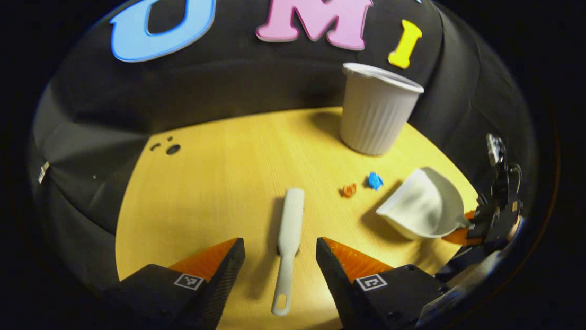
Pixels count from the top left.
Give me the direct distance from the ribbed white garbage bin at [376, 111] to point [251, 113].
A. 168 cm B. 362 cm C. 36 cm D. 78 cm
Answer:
C
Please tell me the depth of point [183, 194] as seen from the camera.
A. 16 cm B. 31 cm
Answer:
B
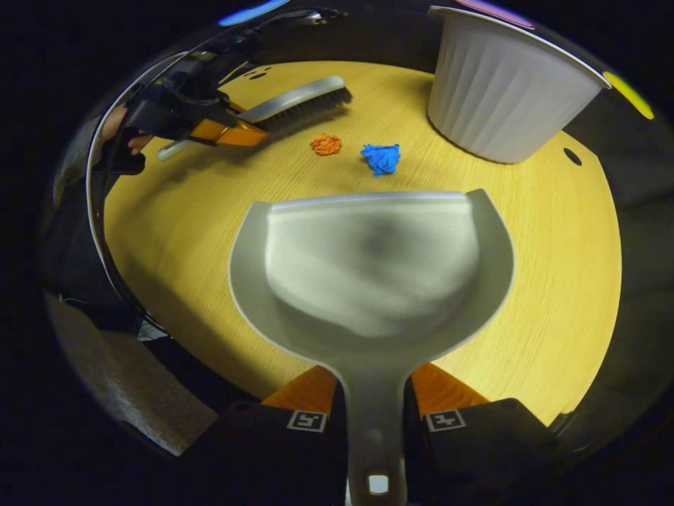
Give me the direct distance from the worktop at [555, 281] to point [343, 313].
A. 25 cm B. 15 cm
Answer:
A
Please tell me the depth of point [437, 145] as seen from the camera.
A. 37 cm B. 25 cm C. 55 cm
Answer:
B
